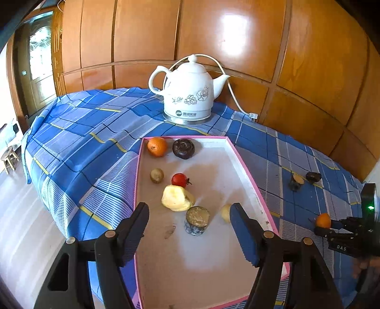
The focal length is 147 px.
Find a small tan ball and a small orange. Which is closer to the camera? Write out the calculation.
Small tan ball: at (157, 175), depth ≈ 23.2 cm
Small orange: at (157, 146), depth ≈ 27.0 cm
Comparison: 23.2 < 27.0
Closer to the camera: small tan ball
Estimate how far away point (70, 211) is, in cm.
17.1
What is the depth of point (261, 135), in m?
0.419
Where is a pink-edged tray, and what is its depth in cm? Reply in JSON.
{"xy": [247, 171], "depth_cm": 24.6}
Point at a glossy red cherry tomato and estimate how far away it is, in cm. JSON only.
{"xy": [180, 180], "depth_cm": 22.8}
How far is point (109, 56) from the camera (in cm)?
53.2
